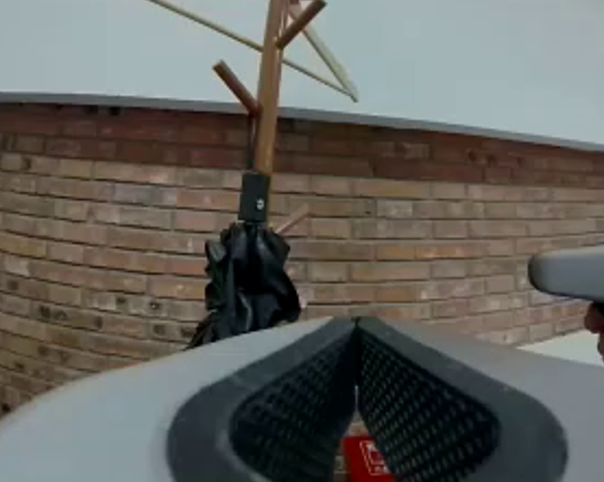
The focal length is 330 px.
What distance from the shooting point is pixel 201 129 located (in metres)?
0.854

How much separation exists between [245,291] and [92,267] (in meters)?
0.710

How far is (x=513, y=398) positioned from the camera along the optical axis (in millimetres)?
60

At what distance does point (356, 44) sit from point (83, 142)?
799mm

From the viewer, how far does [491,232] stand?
935mm

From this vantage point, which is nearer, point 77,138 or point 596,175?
point 77,138

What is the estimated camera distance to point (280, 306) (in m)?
0.373

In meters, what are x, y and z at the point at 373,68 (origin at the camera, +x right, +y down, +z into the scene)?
(0.173, -0.425, 0.724)

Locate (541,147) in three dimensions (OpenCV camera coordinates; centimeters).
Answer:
(83.7, -29.5, 93.1)

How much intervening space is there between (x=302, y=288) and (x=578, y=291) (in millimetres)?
785

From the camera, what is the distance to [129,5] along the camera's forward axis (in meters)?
0.674

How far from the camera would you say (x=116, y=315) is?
2.872ft

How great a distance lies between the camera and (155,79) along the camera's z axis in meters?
0.700

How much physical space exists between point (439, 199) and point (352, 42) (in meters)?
0.519

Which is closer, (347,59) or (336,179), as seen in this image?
(347,59)

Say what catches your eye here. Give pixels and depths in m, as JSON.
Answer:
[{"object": "umbrella", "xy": [245, 271], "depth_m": 0.370}, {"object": "stand", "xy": [273, 49], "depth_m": 0.417}]

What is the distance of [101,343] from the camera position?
87.8 centimetres

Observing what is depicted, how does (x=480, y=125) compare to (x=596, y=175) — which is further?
(x=596, y=175)
